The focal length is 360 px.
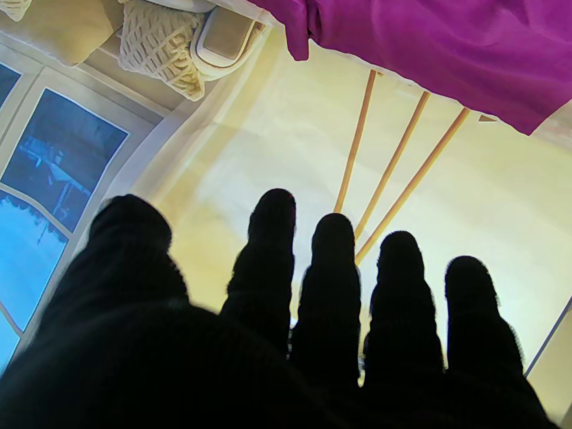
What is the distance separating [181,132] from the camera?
69.3 cm

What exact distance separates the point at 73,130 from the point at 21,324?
396 mm

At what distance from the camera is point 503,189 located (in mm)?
478

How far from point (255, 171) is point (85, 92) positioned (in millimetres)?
390

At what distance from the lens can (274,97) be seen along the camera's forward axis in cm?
66.0

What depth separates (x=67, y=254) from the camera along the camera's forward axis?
717 mm

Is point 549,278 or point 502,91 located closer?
point 502,91

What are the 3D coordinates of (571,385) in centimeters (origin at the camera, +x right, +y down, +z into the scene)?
(37.6, 22.7, 44.3)

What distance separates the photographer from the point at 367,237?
0.579m

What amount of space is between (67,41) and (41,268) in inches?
18.69

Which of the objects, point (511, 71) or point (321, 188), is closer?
point (511, 71)

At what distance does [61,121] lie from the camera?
2.426 feet

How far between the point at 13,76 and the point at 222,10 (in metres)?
0.471

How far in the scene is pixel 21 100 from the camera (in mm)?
768

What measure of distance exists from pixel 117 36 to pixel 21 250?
49.0cm

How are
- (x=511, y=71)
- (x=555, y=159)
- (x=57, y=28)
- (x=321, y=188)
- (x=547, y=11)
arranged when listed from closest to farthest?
(x=547, y=11), (x=511, y=71), (x=555, y=159), (x=321, y=188), (x=57, y=28)

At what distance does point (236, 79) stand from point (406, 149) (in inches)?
14.11

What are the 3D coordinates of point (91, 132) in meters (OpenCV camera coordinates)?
(-0.380, -0.161, 0.718)

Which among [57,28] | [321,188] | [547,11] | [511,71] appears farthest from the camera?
[57,28]

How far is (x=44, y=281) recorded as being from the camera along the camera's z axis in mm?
730

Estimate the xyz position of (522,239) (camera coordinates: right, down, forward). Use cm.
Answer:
(32.8, 3.4, 46.7)

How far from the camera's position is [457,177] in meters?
0.509

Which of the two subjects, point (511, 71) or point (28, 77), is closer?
point (511, 71)
